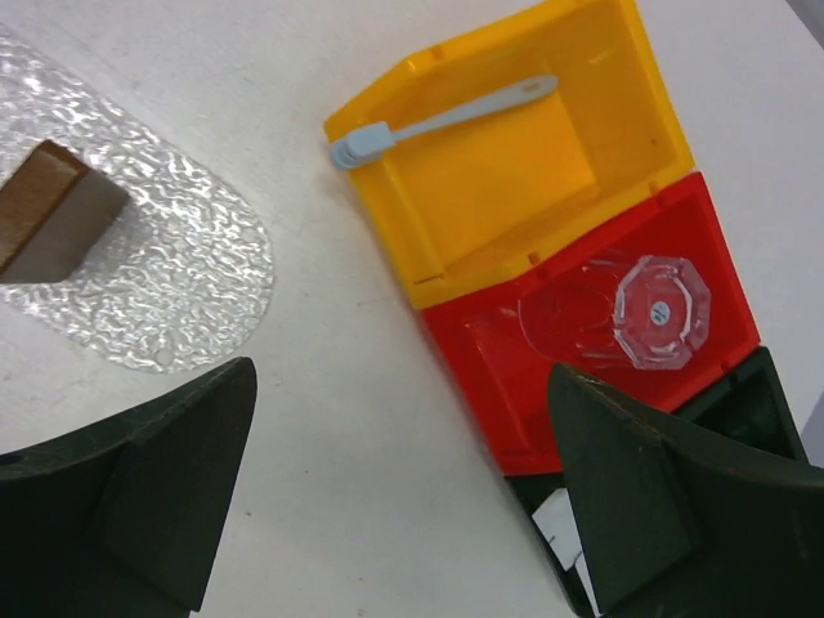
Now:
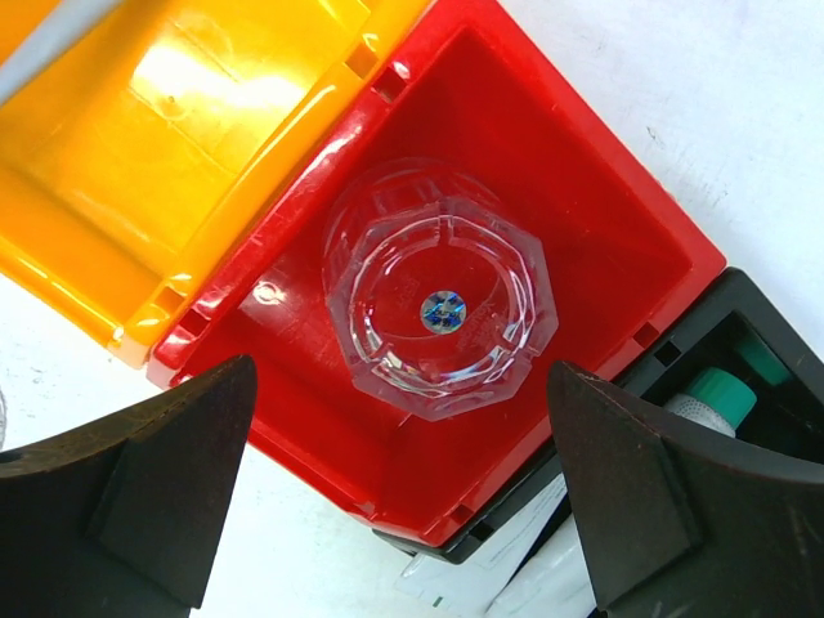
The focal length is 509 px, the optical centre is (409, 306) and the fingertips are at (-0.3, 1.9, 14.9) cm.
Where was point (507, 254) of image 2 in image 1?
[694, 295]
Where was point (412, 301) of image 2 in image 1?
[649, 303]
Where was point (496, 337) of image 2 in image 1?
[676, 335]
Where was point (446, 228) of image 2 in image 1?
[675, 272]
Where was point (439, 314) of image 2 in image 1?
[658, 314]
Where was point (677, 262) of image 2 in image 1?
[740, 335]
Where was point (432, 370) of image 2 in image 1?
[646, 342]
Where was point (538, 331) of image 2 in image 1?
[697, 338]
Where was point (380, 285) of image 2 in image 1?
[639, 289]
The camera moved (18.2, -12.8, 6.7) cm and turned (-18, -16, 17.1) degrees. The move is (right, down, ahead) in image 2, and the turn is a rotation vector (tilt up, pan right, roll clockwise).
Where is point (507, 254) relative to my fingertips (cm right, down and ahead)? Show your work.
Same point in image 1: (694, 295)
Lens distortion: small
With the camera's turn undone = (694, 295) rotated by (18, 16, -17.1) degrees = (915, -39)
Disparity in x = 915 - 507 = 408 px
Pixels from centre = 915 - 409 = 506 px
Depth = (focal length · move right - pixels from centre · move ahead) / disparity = (509 · 18.2 - 506 · 6.7) / 408 = (9263.8 - 3390.2) / 408 = 5873.6 / 408 = 14.4 cm
Right of the camera = (x - centre x) · depth / focal length = (507 - 409) · 14.4 / 509 = 2.8 cm
Down from the camera = (y - centre y) · depth / focal length = (254 - 306) · 14.4 / 509 = -1.5 cm
Offset = (right, down, depth) - fingertips = (2.8, -1.5, 14.4) - (-0.3, 1.9, 14.9) = (3.1, -3.4, -0.5) cm
Between the fingers? no
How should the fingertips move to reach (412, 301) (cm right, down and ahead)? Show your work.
Same point in image 1: (649, 303)
Lens distortion: small
With the camera's turn undone = (649, 303) rotated by (18, 16, -17.1) degrees = (843, -1)
Disparity in x = 843 - 412 = 431 px
Pixels from centre = 843 - 409 = 434 px
Depth = (focal length · move right - pixels from centre · move ahead) / disparity = (509 · 18.2 - 434 · 6.7) / 431 = (9263.8 - 2907.8) / 431 = 6356 / 431 = 14.7 cm
Right of the camera = (x - centre x) · depth / focal length = (412 - 409) · 14.7 / 509 = 0.1 cm
Down from the camera = (y - centre y) · depth / focal length = (301 - 306) · 14.7 / 509 = -0.1 cm
Offset = (right, down, depth) - fingertips = (0.1, -0.1, 14.7) - (-0.3, 1.9, 14.9) = (0.4, -2.0, -0.2) cm
Between the fingers? maybe
